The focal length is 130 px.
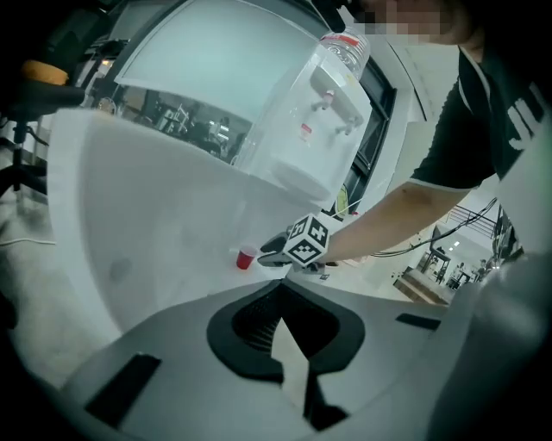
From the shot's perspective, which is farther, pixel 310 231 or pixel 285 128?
pixel 285 128

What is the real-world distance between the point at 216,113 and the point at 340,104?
0.83 meters

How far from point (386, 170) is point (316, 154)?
1.34 metres

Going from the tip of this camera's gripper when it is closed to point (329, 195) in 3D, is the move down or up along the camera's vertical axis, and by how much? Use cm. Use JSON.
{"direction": "up", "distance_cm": 12.2}

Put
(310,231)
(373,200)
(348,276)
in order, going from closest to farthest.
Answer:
(310,231) → (348,276) → (373,200)

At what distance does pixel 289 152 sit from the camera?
0.31 metres

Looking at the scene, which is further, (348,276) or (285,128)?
(348,276)

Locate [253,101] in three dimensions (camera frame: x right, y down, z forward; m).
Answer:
(-0.171, -0.874, 0.767)

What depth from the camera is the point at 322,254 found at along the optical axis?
0.23 metres

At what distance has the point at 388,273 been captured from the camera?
2.918ft

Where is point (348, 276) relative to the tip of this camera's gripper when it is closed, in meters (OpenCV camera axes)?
(0.477, 0.343, 0.665)

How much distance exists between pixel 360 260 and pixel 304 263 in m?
0.78

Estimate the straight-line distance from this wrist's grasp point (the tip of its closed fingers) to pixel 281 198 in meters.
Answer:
0.28

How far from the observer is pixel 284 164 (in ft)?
0.92

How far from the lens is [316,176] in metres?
0.37

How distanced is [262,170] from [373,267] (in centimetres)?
123.6

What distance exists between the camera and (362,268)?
0.91m

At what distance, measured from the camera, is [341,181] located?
40.3 centimetres

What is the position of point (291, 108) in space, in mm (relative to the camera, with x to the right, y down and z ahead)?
(36, -264, 257)

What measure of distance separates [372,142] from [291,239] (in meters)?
1.80

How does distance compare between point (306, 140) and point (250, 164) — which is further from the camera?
point (306, 140)

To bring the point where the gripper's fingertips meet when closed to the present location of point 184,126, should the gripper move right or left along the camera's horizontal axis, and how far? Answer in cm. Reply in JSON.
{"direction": "left", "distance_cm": 64.3}

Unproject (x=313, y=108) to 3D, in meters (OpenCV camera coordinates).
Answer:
(0.100, -0.294, 0.281)

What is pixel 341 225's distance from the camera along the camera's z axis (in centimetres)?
96.2

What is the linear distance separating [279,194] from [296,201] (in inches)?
2.42

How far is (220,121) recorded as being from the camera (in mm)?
750

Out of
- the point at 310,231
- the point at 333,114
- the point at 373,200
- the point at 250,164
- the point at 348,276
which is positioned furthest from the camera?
the point at 373,200
